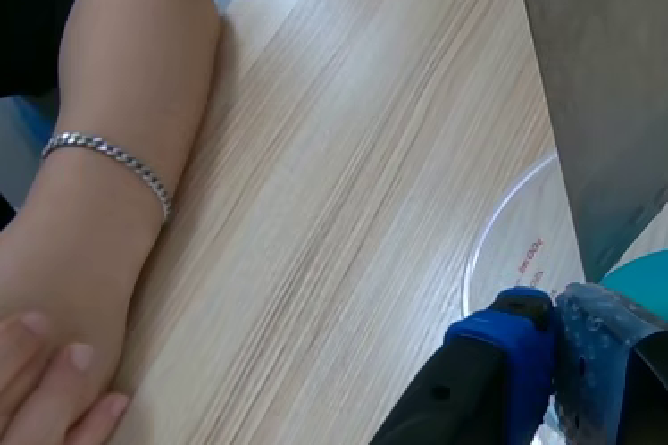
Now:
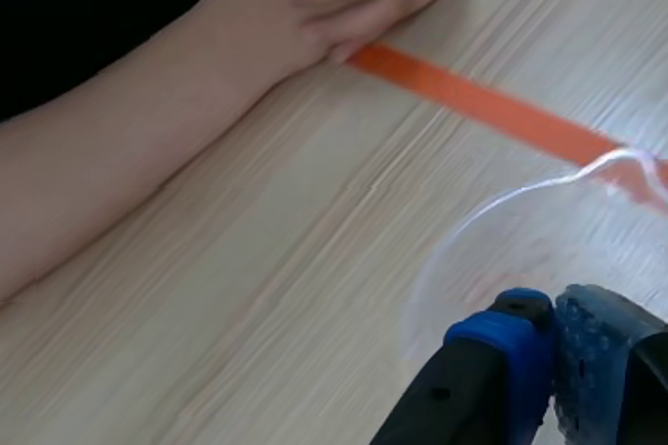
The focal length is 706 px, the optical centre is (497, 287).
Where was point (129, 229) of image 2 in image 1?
out of view
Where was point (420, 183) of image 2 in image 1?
out of view
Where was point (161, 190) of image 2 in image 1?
out of view
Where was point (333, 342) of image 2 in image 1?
out of view
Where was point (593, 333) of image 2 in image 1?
on the gripper
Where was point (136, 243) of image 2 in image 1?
out of view
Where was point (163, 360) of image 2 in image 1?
out of view
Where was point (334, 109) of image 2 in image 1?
out of view
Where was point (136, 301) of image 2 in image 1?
out of view
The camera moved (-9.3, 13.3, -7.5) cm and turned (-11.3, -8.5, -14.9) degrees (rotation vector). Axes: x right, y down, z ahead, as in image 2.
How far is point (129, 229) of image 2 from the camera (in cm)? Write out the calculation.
Match in image 1: out of view, so can't triangulate
Depth by eye ~ 41.4 cm
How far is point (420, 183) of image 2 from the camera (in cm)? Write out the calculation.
Match in image 1: out of view, so can't triangulate
Depth by eye ~ 34.9 cm
